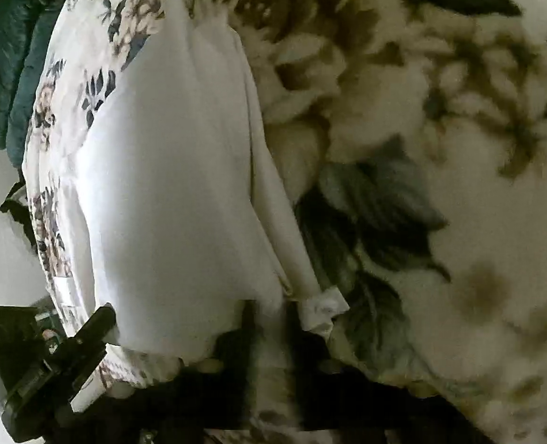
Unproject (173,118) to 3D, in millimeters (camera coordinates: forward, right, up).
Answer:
(142, -53, 55)

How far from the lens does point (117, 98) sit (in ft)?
0.58

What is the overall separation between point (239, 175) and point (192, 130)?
35 mm

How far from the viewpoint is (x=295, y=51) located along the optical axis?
106mm

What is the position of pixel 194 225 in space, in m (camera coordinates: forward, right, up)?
(0.146, -0.041, -0.002)

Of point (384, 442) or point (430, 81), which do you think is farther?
point (430, 81)

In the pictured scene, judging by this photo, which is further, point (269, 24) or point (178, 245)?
point (178, 245)

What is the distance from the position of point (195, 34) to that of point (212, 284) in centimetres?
13.7

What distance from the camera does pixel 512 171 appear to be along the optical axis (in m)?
0.07

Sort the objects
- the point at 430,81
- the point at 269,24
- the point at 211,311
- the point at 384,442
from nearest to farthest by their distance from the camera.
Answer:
the point at 384,442 → the point at 430,81 → the point at 269,24 → the point at 211,311

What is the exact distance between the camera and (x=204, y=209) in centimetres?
13.9

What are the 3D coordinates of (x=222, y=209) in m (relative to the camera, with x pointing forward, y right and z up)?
(0.133, -0.023, 0.006)

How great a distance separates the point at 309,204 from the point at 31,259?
81.77 inches

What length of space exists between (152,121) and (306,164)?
0.10m

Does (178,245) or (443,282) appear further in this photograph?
(178,245)

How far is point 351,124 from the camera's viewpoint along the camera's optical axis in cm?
9.9

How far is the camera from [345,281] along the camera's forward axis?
114mm

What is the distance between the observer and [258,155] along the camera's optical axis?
0.13 m

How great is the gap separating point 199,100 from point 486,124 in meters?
0.12

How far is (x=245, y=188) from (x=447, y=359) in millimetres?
116

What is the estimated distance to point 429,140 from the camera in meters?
0.08

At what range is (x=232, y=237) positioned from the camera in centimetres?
13.2

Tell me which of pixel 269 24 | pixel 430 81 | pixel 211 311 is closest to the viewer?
pixel 430 81
